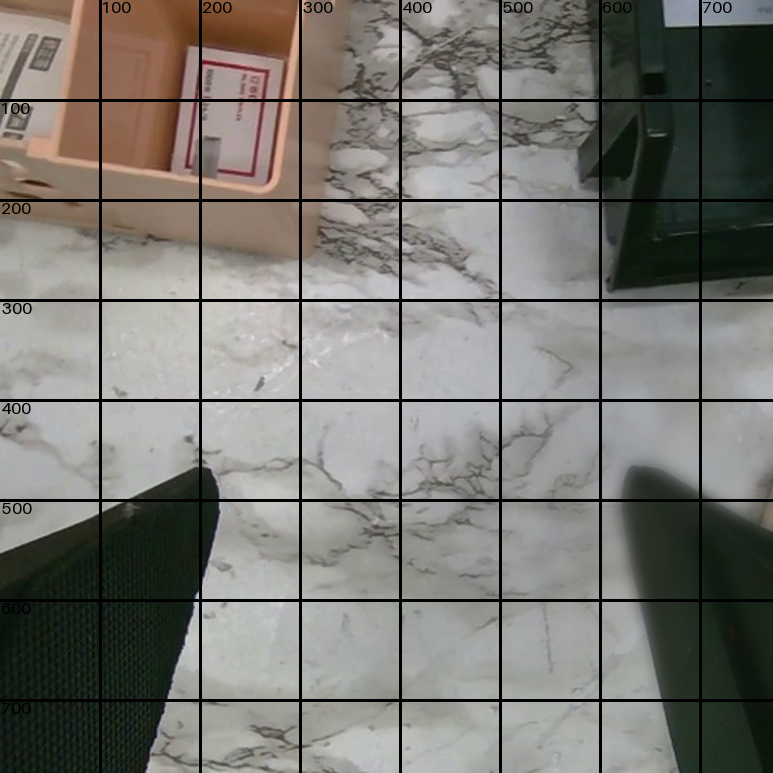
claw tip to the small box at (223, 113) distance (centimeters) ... 19.2
